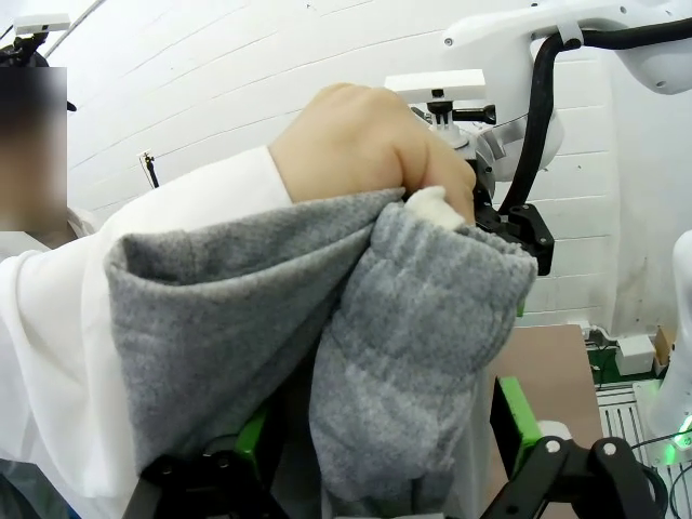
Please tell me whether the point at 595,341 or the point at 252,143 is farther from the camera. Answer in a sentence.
Of the pair the point at 595,341 and the point at 252,143, the one farther out is the point at 252,143.
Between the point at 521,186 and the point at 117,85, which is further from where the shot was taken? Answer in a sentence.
Between the point at 117,85 and the point at 521,186, the more distant from the lens is the point at 117,85.
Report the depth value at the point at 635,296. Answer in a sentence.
Along the camera's viewing axis, the point at 635,296 is 4.9 feet out.
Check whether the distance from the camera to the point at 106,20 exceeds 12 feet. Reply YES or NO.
NO
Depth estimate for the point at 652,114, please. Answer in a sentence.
Seen from the camera, the point at 652,114 lies at a depth of 3.8 feet.
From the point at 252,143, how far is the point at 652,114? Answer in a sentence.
Between the point at 252,143 and the point at 652,114, the distance is 6.2 feet.
